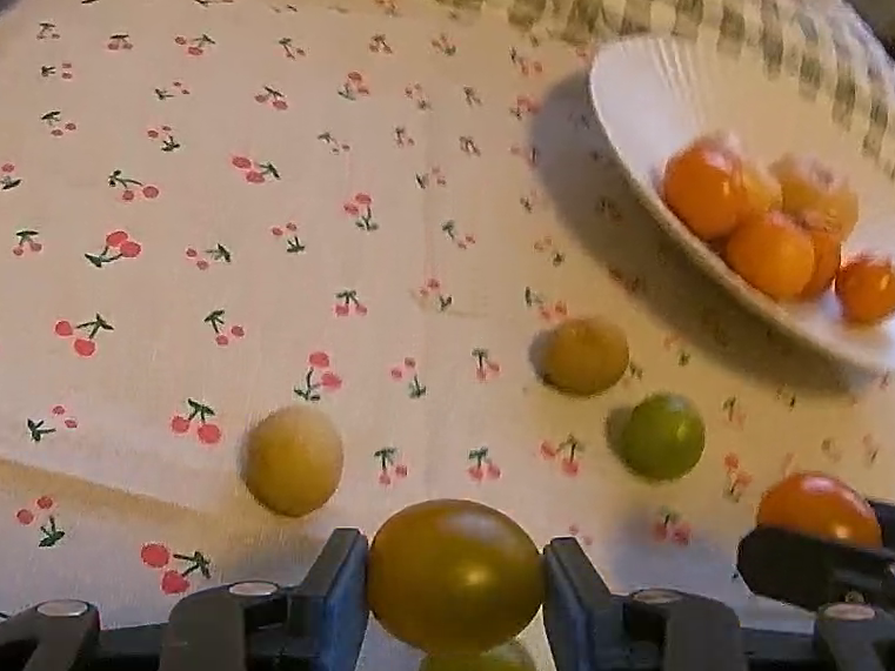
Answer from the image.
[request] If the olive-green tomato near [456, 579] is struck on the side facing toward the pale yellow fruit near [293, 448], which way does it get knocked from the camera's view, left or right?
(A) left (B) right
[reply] B
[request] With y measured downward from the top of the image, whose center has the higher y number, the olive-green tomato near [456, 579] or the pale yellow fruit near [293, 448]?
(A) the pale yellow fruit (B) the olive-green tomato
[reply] B
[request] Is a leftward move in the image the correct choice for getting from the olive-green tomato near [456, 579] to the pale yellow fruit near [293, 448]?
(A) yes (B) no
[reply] A
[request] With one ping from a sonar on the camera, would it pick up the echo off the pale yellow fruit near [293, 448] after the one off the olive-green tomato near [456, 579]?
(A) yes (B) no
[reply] A
